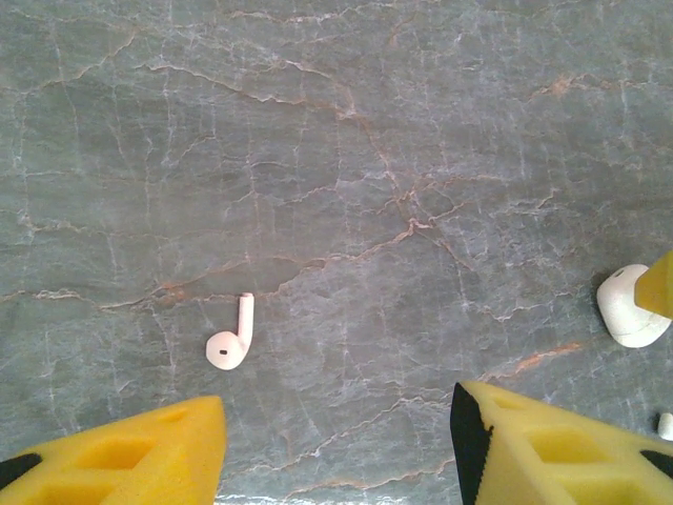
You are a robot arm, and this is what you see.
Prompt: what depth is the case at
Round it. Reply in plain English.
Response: Maybe 24 cm.

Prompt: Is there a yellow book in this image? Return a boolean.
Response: false

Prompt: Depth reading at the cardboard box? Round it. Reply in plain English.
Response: I can't tell, because I don't see any cardboard box.

